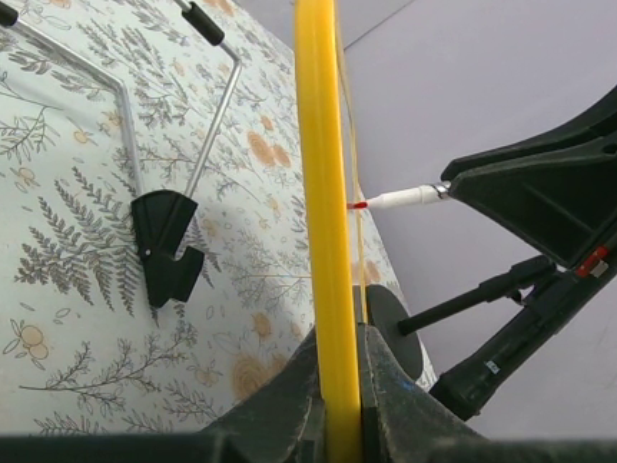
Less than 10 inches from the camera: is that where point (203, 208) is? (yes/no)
No.
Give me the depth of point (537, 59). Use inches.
Around 28.9 inches.
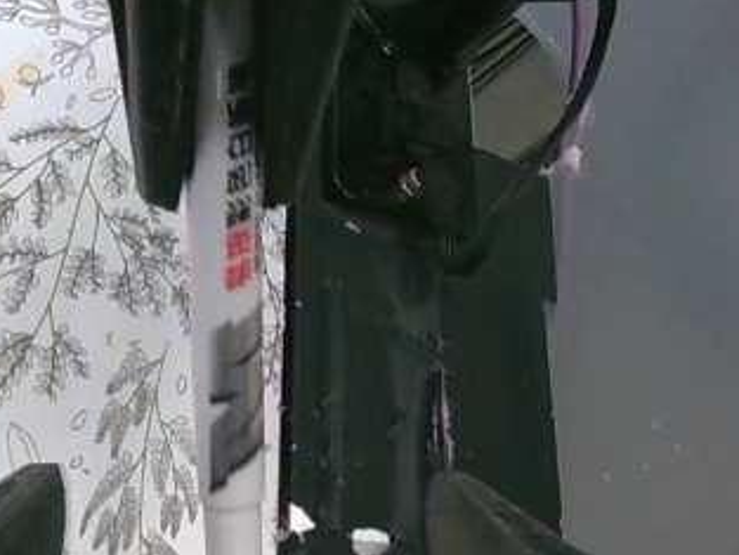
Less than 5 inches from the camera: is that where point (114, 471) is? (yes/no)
No.
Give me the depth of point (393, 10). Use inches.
Around 15.2 inches.
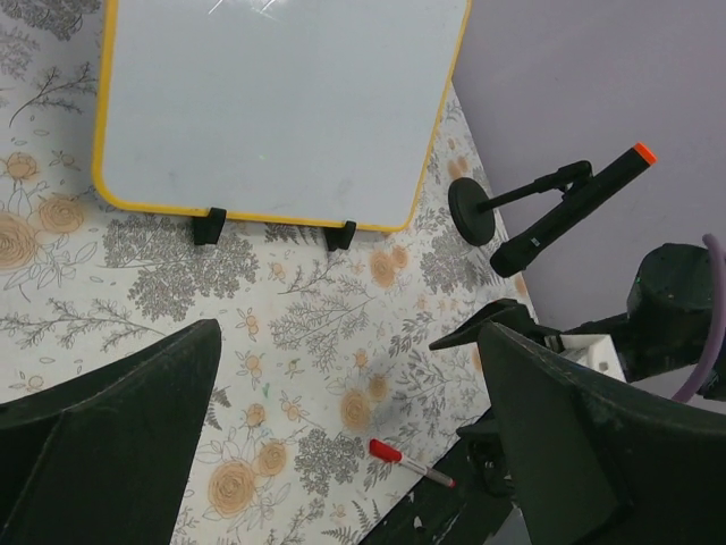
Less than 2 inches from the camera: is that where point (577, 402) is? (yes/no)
No.
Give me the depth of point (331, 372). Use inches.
Around 17.5 inches.
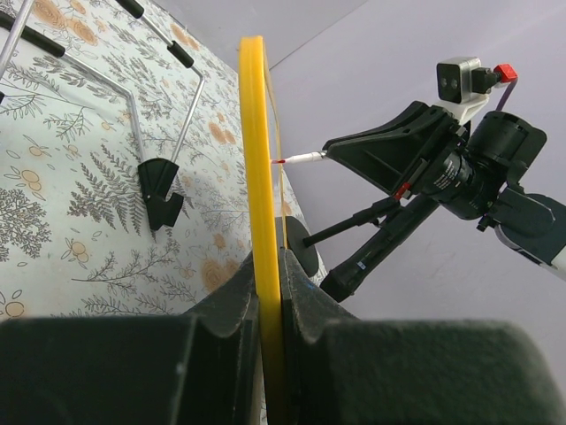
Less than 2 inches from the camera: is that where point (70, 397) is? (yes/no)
Yes.
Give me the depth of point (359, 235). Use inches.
Around 28.8 inches.
